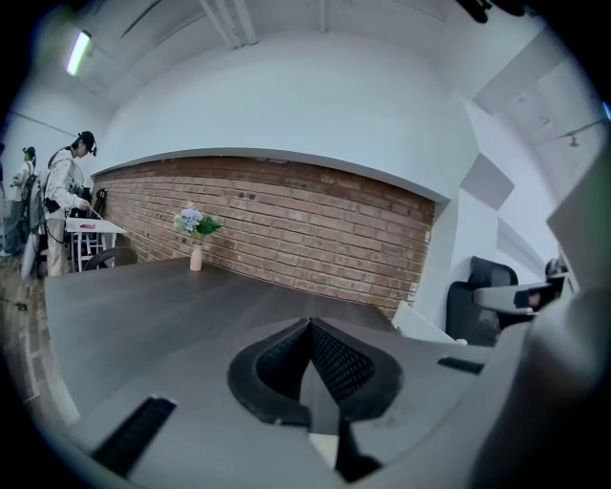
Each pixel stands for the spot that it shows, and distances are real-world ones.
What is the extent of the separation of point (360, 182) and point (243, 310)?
2.666ft

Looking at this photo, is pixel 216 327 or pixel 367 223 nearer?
pixel 216 327

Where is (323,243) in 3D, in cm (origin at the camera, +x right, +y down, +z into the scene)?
(8.2, -0.6, 75.5)

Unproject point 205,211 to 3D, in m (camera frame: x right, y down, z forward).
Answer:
(-0.660, -0.213, 0.809)

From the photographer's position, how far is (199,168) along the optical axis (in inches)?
31.77

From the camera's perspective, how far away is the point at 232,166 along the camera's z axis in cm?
78.5

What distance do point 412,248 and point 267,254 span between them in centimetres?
82.4

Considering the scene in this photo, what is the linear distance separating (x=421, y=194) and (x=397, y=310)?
2.055 feet

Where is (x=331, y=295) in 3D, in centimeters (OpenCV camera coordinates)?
(13.3, 28.2, 75.8)

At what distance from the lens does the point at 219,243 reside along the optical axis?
0.804m

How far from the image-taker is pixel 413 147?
0.563 metres

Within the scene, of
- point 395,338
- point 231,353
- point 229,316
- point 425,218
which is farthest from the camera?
point 425,218

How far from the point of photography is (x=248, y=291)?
0.591 m

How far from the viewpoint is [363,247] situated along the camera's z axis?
2.425 feet

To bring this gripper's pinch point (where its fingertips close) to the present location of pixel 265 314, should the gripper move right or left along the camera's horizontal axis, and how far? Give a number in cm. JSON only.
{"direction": "left", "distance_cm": 15.2}

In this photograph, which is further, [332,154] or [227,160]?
[227,160]

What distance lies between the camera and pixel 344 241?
746mm

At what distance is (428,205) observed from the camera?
69.8 cm

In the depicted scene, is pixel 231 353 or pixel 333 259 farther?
pixel 333 259

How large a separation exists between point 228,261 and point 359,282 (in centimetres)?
76.6

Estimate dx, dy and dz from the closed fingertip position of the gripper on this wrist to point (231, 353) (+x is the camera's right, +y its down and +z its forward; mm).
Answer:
(-181, 196, 148)

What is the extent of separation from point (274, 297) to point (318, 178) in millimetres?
649

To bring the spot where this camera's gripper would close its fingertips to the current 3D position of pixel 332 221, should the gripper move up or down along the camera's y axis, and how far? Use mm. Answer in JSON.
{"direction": "up", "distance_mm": 176}

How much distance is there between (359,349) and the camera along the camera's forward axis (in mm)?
62

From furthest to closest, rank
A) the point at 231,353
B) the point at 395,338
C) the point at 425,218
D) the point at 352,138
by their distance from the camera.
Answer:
the point at 425,218, the point at 352,138, the point at 395,338, the point at 231,353

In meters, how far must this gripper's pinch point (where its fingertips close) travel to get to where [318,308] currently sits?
0.533

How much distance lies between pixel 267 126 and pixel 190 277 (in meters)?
0.841
